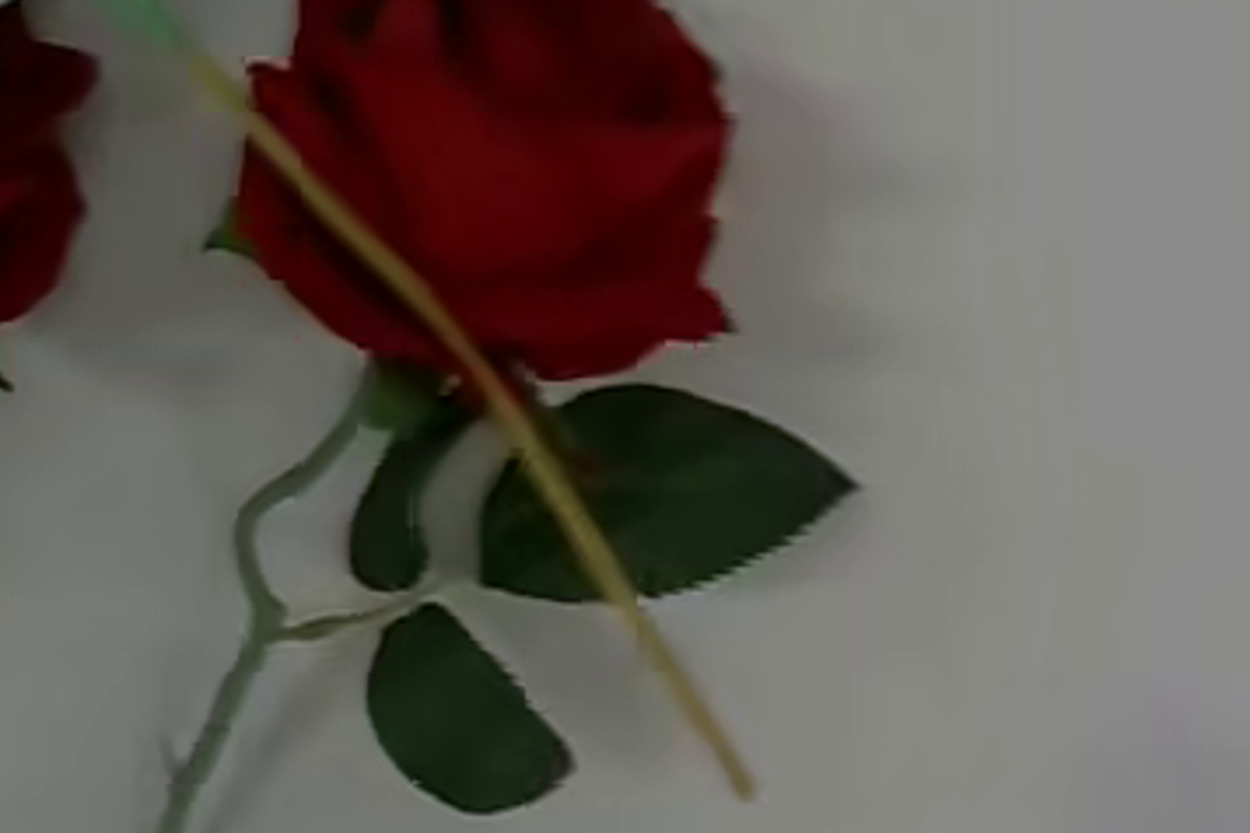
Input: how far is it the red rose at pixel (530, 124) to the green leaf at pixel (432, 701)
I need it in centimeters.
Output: 12 cm
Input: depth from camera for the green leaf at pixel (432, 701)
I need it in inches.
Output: 10 in
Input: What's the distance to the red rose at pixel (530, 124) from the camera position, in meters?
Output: 0.19 m
